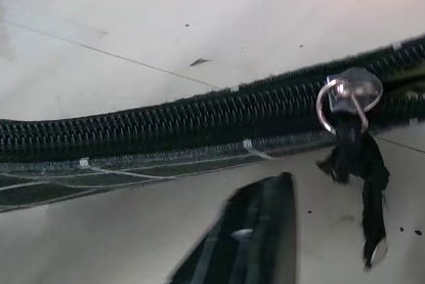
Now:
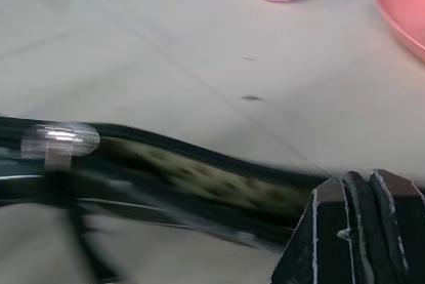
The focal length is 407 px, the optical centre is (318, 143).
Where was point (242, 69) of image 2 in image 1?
[181, 36]
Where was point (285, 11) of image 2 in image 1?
out of view
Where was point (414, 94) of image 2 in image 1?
[372, 3]
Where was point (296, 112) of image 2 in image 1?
[249, 60]
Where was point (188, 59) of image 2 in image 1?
[122, 45]
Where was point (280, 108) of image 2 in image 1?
[230, 61]
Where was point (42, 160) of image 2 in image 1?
out of view
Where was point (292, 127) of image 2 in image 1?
[248, 76]
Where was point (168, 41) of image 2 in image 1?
[97, 34]
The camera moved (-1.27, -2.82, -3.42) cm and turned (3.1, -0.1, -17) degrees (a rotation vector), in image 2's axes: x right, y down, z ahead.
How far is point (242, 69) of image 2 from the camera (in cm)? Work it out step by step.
Same point in image 1: (181, 36)
Lens distortion: small
Corrected for the turn = (181, 36) rotated by (-3.1, 0.1, 17) degrees = (217, 24)
Parallax in y = 24 - 69 = -45 px
Pixels from centre = 24 - 143 = -119 px
Depth = (focal length × move down - pixels from centre × move ahead) / parallax = (407 × (-2.82) - (-119) × (-3.42)) / (-45) = (-1147.74 - 406.98) / (-45) = -1554.72 / (-45) = 34.5 cm
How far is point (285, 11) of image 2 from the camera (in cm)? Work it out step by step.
Same point in image 1: out of view, so can't triangulate
Estimated depth ≈ 41.5 cm
